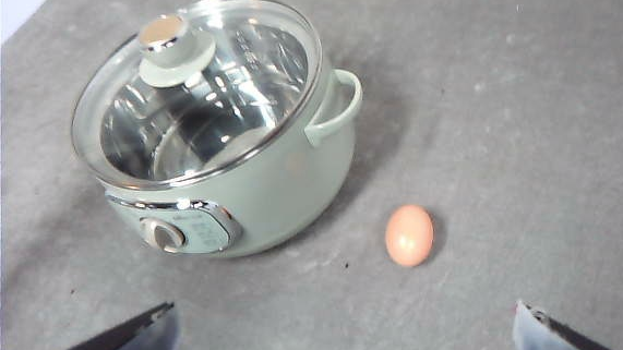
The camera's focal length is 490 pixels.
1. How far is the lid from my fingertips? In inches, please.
roughly 17.5 inches
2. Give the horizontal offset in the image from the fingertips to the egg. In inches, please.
right by 1.8 inches
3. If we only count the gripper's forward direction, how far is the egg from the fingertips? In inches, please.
roughly 10.9 inches
